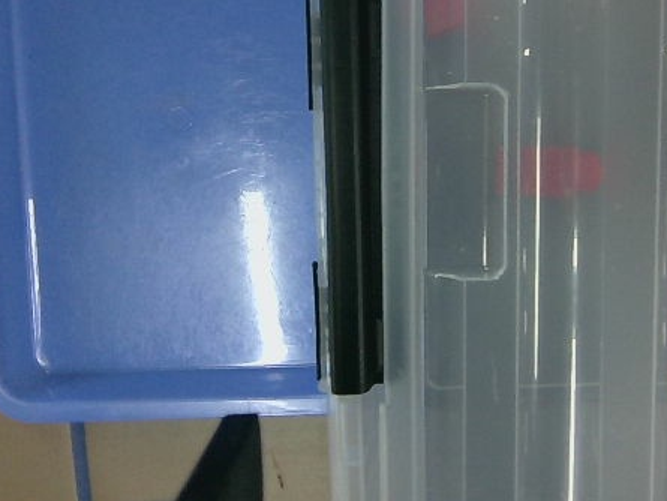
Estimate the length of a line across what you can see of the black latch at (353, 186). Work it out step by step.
Real size ~ 2.4 cm
Edges: (324, 186), (380, 186)
Size in pixels = 380 - 324 = 56 px
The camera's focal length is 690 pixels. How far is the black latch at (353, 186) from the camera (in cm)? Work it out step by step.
Distance from the camera = focal length * real size / size in pixels = 690 * 2.4 / 56 = 29.6 cm
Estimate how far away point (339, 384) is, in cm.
30.1
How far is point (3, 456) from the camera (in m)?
0.479
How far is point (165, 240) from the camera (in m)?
0.468
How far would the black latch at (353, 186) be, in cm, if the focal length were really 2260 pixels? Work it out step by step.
Distance from the camera = focal length * real size / size in pixels = 2260 * 2.4 / 56 = 96.9 cm
